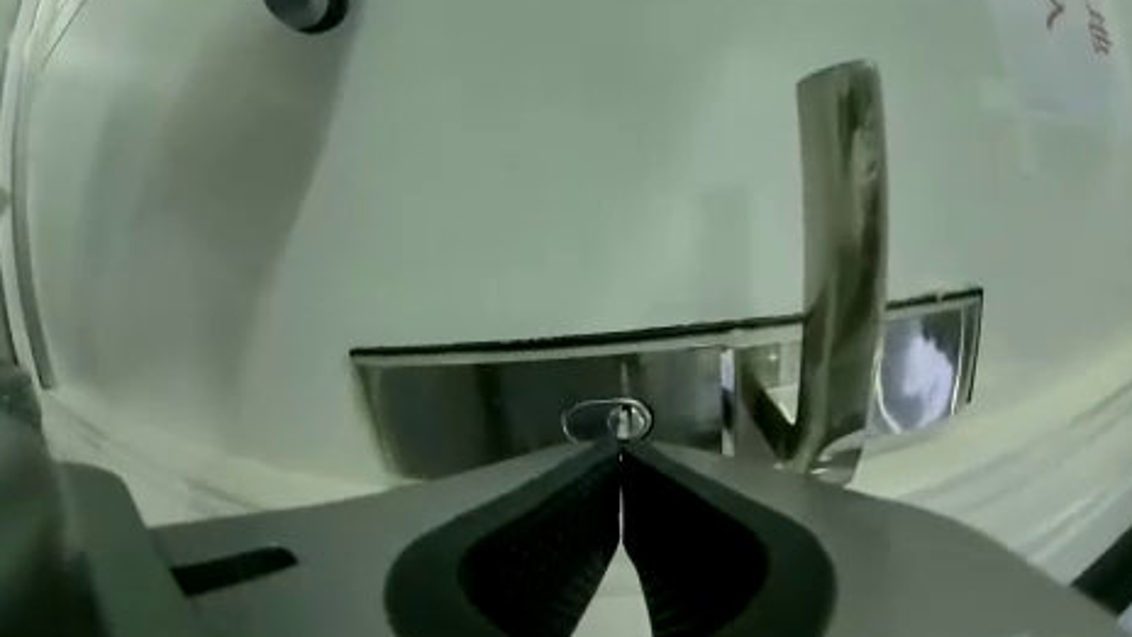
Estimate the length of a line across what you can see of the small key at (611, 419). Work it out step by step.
Real span: about 4.1 cm
Edges: (562, 419), (652, 419)
Apparent span = 652 - 562 = 90 px
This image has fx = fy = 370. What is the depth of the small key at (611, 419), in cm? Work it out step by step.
Distance = focal length * real span / apparent span = 370 * 4.1 / 90 = 16.9 cm
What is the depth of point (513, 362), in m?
0.159
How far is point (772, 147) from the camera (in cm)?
15.6
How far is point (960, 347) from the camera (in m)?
0.156
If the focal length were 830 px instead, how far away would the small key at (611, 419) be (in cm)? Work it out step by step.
Distance = focal length * real span / apparent span = 830 * 4.1 / 90 = 37.8 cm
